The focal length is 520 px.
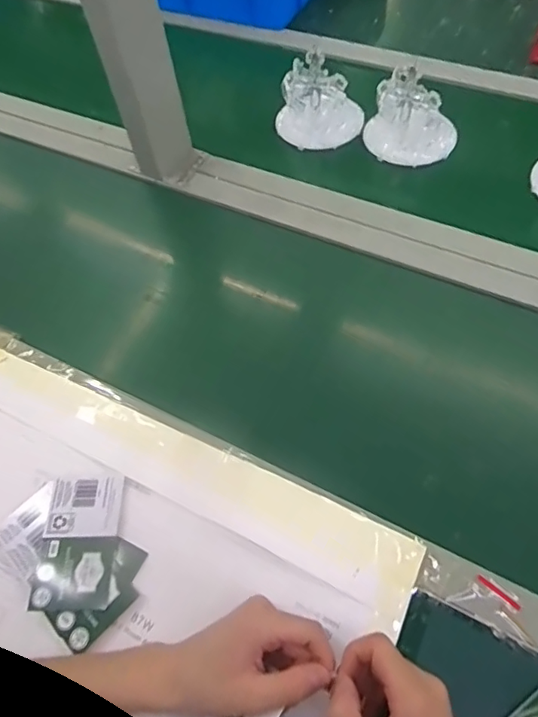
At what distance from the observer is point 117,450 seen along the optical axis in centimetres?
53.2

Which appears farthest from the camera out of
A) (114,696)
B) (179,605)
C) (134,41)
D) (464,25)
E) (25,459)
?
(464,25)

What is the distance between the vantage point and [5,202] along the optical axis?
2005 mm

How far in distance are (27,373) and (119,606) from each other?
28.7cm

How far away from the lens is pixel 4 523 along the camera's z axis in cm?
50.6

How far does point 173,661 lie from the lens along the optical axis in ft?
1.315

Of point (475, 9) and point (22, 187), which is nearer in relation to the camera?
point (475, 9)

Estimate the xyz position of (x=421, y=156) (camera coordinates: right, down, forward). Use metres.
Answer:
(0.217, -0.288, 0.740)

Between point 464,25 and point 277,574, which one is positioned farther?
point 464,25

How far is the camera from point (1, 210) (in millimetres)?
1992

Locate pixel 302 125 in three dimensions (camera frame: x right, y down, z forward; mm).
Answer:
(50, -350, 780)

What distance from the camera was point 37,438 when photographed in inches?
21.67

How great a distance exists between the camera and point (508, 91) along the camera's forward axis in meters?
0.777

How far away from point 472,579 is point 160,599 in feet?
0.907

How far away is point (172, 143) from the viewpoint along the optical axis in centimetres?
73.5

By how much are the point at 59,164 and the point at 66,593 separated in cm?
188.1

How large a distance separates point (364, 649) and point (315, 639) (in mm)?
37

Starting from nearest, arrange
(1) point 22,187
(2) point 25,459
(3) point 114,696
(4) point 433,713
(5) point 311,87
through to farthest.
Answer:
(4) point 433,713 → (3) point 114,696 → (2) point 25,459 → (5) point 311,87 → (1) point 22,187

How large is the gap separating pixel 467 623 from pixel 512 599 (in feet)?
0.150

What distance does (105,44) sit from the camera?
1.967 ft

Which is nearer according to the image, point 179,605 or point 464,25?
point 179,605

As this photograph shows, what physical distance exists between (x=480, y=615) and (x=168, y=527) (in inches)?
11.32

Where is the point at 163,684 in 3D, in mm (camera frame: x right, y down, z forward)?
(-79, 244, 388)
